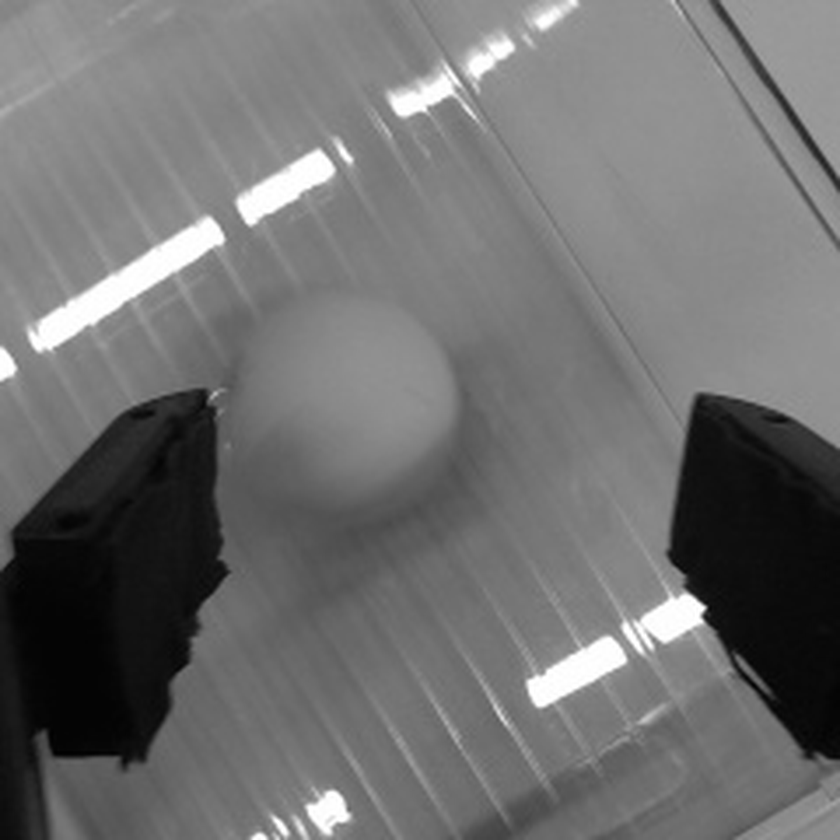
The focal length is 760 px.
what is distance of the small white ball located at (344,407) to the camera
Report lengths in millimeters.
Roughly 137 millimeters

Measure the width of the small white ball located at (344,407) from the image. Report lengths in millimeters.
Roughly 43 millimeters

